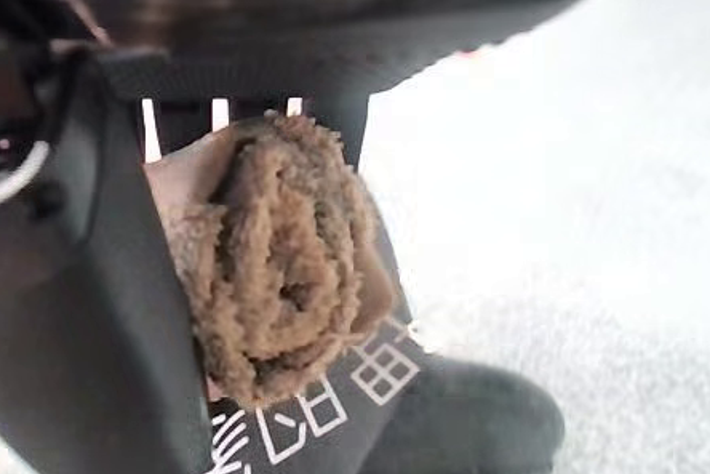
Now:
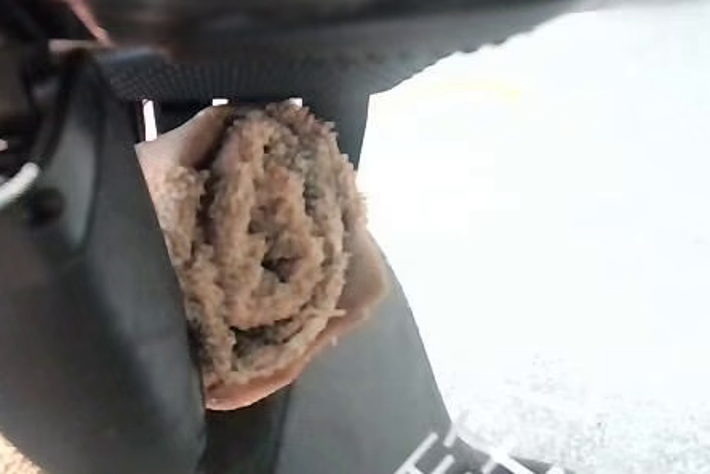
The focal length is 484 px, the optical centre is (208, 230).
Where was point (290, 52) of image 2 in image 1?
on the gripper
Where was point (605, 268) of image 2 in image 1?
[586, 201]
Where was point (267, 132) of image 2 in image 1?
moved
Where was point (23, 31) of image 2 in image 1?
on the gripper
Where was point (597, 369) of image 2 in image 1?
[564, 292]
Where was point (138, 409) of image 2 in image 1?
on the gripper
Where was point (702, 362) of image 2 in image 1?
[659, 288]
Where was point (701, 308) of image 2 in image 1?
[667, 240]
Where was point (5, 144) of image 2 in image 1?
on the gripper
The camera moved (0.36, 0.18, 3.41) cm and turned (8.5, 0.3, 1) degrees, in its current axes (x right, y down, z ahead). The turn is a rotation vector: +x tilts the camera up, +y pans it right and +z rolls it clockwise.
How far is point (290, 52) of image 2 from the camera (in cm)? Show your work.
Match in image 1: it moves with the camera, so can't triangulate
Estimated depth ≈ 6.1 cm
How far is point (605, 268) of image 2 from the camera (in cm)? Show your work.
Match in image 1: (586, 201)
Lens distortion: small
Corrected for the turn = (586, 201) rotated by (-8.5, -0.3, -1) degrees = (582, 266)
Shift in x = 582 − 605 = -23 px
Pixels from centre = 582 − 208 = 374 px
Depth = (focal length × move right − pixels from centre × move ahead) / shift = (484 × 0.36 − 374 × 3.41) / (-23) = (174.24 − 1275.34) / (-23) = -1101.1 / (-23) = 47.9 cm
